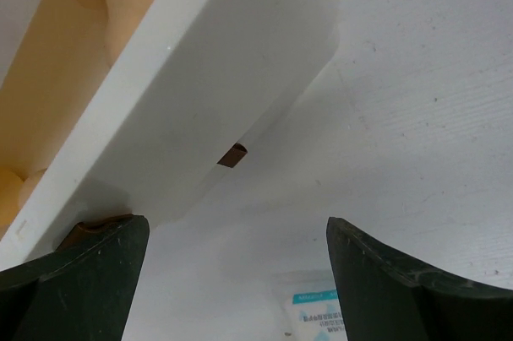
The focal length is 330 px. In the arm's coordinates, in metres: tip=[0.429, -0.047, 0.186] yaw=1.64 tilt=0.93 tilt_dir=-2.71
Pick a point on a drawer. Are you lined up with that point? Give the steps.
Drawer: pixel (130, 135)
Spot straight below the gripper: (322, 199)
Gap right in the image ~ -0.017 m
Gap up in the image ~ 0.036 m
Image right, in the arm's axes = (cos(yaw), sin(yaw)) = (cos(1.64), sin(1.64)) = (-0.069, 0.998)
Image up, in the arm's axes = (-sin(yaw), cos(yaw)) = (-0.998, -0.069)
Move = gap right * image right + gap up * image up = -0.017 * (-0.069, 0.998) + 0.036 * (-0.998, -0.069) = (-0.035, -0.019) m
Target = tip + move = (0.429, -0.047) + (-0.035, -0.019) = (0.394, -0.066) m
Length of the move = sqrt((-0.035)**2 + (-0.019)**2) = 0.040 m
Lined up (within 0.02 m)? 0.040 >= 0.02, so no
